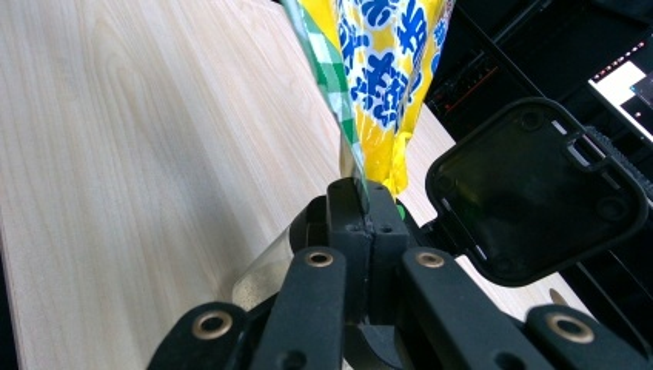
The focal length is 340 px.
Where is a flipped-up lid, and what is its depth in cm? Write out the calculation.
Pixel: (538, 201)
Edges: (480, 128), (578, 260)
Span in pixels = sqrt((578 - 480)**2 + (260 - 128)**2) = 164 px
Actual span ~ 7.2 cm
Depth = focal length * actual span / span in pixels = 340 * 7.2 / 164 = 14.9 cm
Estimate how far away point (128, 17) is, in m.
0.27
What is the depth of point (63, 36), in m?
0.22
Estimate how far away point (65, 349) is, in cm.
12.9
